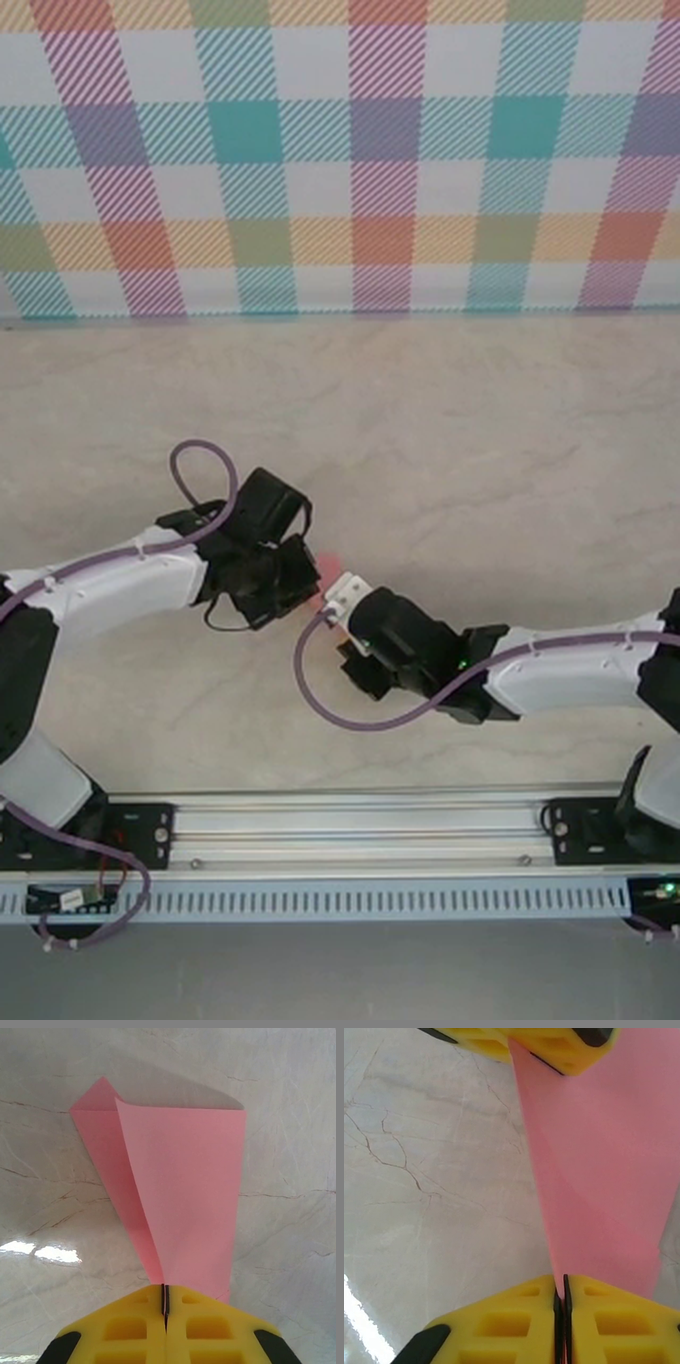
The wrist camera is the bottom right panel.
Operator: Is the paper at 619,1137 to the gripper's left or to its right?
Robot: The paper at 619,1137? right.
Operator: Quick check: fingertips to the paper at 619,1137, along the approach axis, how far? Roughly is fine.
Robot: 0.06 metres forward.
